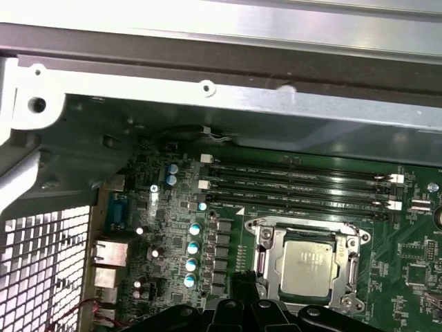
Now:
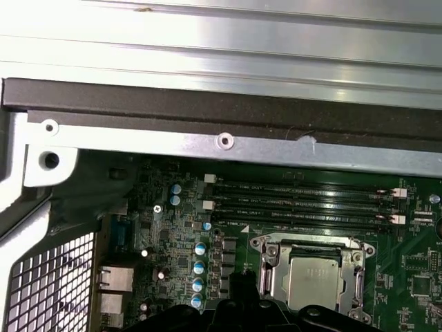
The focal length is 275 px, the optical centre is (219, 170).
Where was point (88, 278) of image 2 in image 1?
[83, 250]
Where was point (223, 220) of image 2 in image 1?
[219, 202]
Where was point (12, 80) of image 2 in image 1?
[5, 25]
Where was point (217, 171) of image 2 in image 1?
[214, 152]
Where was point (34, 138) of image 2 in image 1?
[23, 82]
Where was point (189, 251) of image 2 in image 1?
[184, 231]
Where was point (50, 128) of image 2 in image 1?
[39, 73]
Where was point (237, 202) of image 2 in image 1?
[233, 184]
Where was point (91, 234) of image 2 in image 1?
[87, 207]
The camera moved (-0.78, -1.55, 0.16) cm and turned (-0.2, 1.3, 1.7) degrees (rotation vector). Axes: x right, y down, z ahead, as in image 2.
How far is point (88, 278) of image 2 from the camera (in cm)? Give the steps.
Match in image 1: (83, 250)
Lens distortion: small
Without the rotation = (83, 250) rotated by (0.2, -1.3, -1.7) degrees = (78, 254)
Shift in y = 254 − 278 = -24 px
Pixels from centre = 254 − 170 = 84 px
Depth = (focal length × move down − pixels from centre × move ahead) / shift = (275 × (-1.55) − 84 × 0.16) / (-24) = (-426.25 − 13.44) / (-24) = -439.69 / (-24) = 18.3 cm
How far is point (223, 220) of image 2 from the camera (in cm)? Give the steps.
Match in image 1: (219, 202)
Lens distortion: small
Without the rotation = (219, 202) rotated by (0.2, -1.3, -1.7) degrees = (214, 201)
Shift in y = 201 − 220 = -19 px
Pixels from centre = 201 − 170 = 31 px
Depth = (focal length × move down − pixels from centre × move ahead) / shift = (275 × (-1.55) − 31 × 0.16) / (-19) = (-426.25 − 4.96) / (-19) = -431.21 / (-19) = 22.7 cm
